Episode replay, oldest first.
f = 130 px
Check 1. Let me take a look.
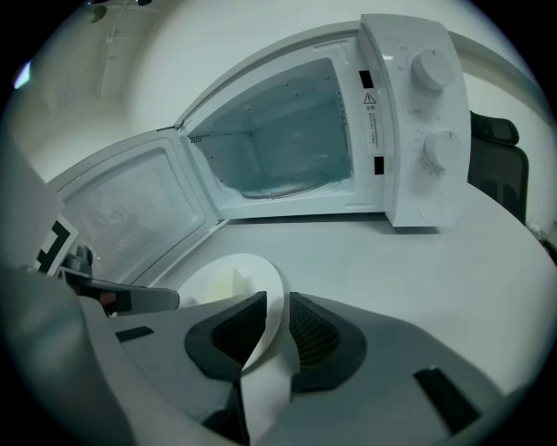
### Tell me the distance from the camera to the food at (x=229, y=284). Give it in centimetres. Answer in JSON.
{"value_cm": 13.9}

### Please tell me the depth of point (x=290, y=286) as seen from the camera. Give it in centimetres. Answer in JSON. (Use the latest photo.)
{"value_cm": 13.7}

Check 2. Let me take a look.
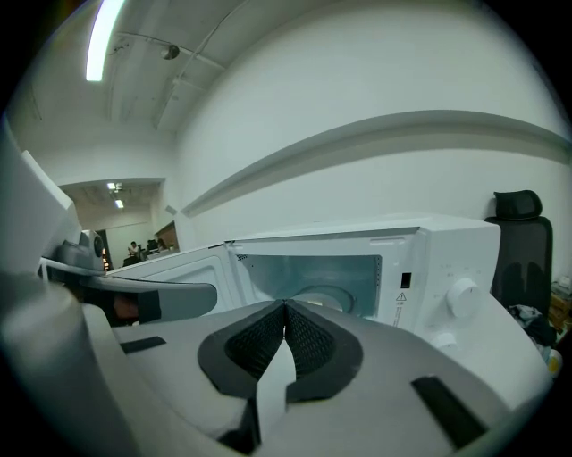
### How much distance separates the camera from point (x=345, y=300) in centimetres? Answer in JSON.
{"value_cm": 32.2}

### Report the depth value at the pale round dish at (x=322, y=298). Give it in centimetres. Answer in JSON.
{"value_cm": 34.3}

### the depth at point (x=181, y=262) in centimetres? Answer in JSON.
{"value_cm": 20.7}

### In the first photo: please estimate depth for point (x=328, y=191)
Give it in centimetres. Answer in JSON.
{"value_cm": 20.0}

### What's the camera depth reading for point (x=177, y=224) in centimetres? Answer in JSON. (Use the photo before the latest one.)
{"value_cm": 22.7}

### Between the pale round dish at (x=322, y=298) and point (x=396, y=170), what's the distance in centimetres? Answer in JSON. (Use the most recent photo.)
{"value_cm": 80.0}

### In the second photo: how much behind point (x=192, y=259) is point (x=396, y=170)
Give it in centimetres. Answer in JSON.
{"value_cm": 38.8}

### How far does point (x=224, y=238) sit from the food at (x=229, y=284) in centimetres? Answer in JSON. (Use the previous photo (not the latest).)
{"value_cm": 14.6}

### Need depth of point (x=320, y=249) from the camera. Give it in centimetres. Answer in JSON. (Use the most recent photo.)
{"value_cm": 18.6}

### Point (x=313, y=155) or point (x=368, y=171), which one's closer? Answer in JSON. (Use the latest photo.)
{"value": "point (x=368, y=171)"}

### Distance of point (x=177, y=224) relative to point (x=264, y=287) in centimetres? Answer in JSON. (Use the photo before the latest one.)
{"value_cm": 21.9}

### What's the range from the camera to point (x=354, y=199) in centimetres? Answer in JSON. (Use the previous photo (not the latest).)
{"value_cm": 16.8}

